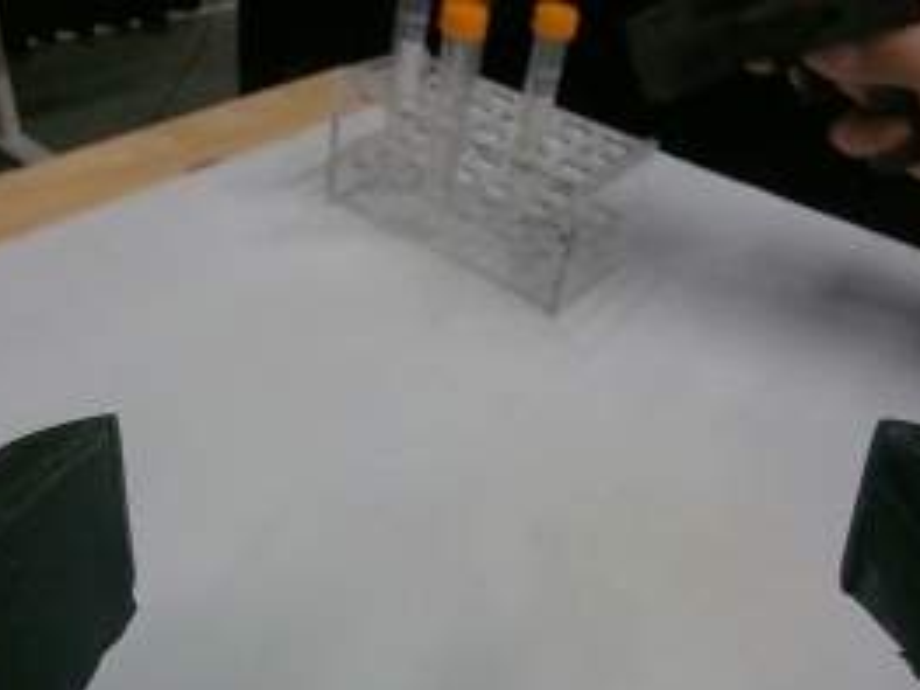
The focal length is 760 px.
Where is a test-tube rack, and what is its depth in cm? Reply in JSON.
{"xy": [515, 215], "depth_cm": 38.4}
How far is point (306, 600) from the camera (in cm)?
24.9
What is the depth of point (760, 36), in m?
0.31
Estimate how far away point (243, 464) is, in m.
0.29
